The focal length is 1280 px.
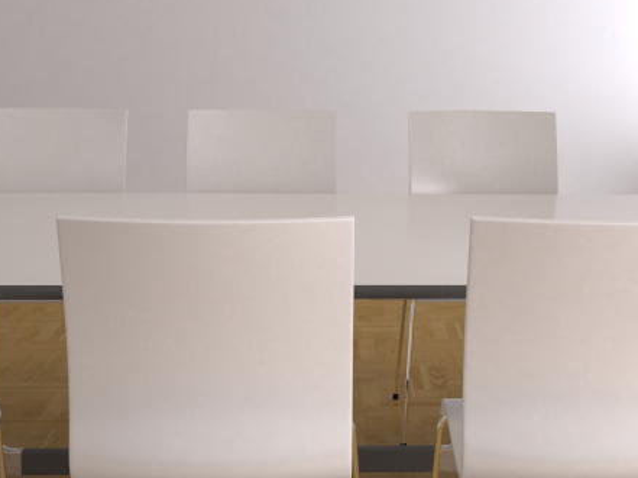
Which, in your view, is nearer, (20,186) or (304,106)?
(20,186)

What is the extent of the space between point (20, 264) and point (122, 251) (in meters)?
0.72

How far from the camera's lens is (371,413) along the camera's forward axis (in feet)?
13.3

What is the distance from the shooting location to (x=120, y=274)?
2.09 metres

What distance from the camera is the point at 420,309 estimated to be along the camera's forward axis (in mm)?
5394

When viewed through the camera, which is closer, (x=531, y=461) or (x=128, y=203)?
(x=531, y=461)

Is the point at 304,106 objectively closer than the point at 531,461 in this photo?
No

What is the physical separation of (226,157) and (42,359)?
44.8 inches

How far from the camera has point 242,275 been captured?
2.08 m

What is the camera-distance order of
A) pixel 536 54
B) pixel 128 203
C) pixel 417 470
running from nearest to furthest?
pixel 417 470 < pixel 128 203 < pixel 536 54

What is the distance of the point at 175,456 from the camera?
7.18 feet

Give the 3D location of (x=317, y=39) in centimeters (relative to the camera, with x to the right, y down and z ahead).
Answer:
(-1, -131, 837)

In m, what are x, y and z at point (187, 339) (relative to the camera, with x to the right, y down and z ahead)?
(-0.21, 0.16, 2.14)

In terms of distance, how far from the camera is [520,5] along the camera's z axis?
8303mm

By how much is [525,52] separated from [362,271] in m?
6.01

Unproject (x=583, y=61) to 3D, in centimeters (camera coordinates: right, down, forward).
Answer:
(176, -117, 836)

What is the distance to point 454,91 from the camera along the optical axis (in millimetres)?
8413

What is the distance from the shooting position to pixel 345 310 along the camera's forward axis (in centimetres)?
214

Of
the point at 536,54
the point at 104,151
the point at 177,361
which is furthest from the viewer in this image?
the point at 536,54

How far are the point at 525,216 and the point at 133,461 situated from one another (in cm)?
146

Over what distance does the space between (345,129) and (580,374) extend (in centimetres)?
639

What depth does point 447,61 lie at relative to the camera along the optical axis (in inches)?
330

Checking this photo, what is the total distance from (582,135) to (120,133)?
5.00 metres
